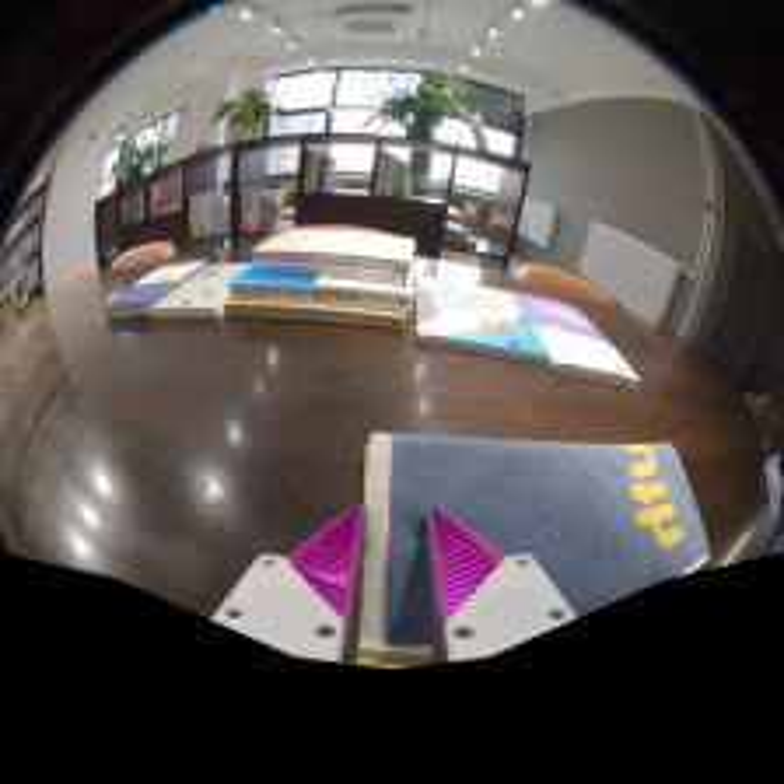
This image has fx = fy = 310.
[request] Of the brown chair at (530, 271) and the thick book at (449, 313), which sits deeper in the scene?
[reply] brown chair
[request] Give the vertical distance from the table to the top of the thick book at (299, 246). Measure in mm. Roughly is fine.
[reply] 90
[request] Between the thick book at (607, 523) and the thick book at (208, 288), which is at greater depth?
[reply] thick book at (208, 288)
